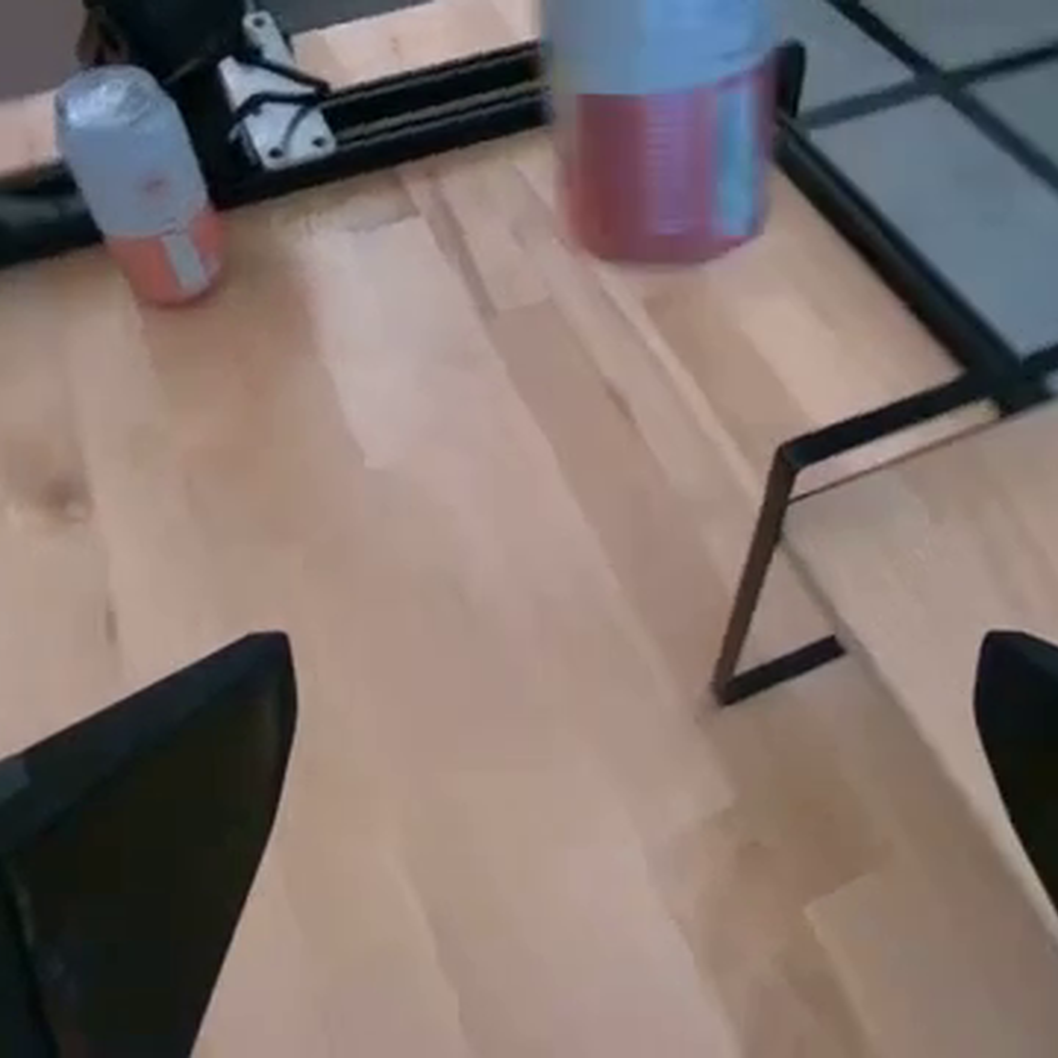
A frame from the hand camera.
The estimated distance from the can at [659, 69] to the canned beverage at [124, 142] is 363 mm.
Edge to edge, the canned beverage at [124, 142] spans 65 mm.
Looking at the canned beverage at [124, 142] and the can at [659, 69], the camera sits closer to the can.
